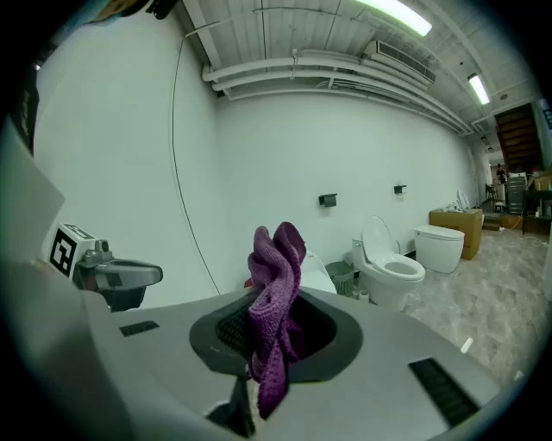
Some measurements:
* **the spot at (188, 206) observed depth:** 29.5 in
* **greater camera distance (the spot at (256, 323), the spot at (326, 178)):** The spot at (326, 178)
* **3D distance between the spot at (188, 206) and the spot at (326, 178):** 53.4 in
